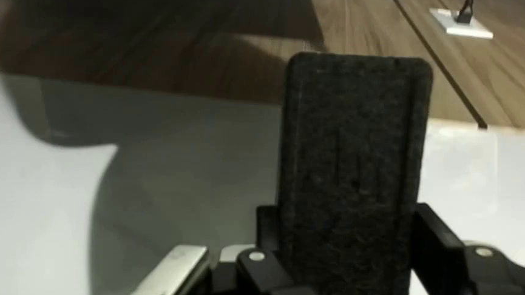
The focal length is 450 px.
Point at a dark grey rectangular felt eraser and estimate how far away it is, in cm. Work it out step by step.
Position in the image: (352, 150)
Edges: (278, 180), (417, 196)
Span in pixels = sqrt((417 - 278)^2 + (196 - 180)^2) = 140 px
Physical span ≈ 4.9 cm
Distance = focal length * physical span / span in pixels = 450 * 4.9 / 140 = 15.8 cm
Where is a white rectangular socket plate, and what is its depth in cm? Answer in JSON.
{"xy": [477, 30], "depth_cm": 81.0}
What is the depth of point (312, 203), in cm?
15.7
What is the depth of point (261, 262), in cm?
12.2
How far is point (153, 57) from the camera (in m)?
0.580
